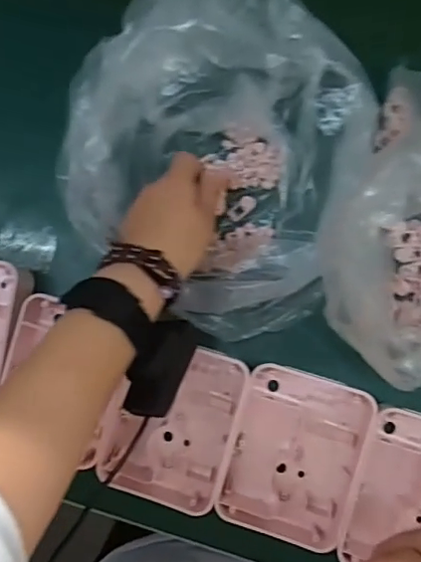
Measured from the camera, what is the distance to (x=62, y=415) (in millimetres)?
315

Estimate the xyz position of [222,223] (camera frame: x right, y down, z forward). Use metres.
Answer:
(0.010, -0.049, 0.478)

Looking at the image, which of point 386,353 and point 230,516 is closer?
point 386,353

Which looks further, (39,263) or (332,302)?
(39,263)

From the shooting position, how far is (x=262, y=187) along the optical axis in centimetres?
46.9

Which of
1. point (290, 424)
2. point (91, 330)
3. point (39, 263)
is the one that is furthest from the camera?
point (39, 263)

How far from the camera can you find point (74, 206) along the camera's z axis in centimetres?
43.0

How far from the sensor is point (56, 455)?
0.309 metres

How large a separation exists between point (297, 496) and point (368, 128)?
294mm

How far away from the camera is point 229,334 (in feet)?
1.507

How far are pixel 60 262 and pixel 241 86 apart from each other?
0.713ft

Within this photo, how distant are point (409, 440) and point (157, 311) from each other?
0.237 meters

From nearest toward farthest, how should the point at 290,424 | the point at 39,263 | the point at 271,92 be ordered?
1. the point at 271,92
2. the point at 290,424
3. the point at 39,263

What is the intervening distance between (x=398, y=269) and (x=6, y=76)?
0.598 m

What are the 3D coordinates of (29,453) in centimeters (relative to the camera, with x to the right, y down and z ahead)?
(-10.0, 9.5, 29.8)

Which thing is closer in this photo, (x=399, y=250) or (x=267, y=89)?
(x=267, y=89)

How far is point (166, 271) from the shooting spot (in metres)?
0.365

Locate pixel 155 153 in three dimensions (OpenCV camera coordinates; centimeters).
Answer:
(-4.3, -10.0, 44.3)

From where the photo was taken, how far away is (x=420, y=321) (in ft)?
1.433

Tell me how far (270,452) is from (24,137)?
23.15 inches

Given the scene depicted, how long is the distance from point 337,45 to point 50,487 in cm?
38.3

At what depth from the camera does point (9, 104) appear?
781 mm

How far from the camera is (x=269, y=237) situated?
0.463 m
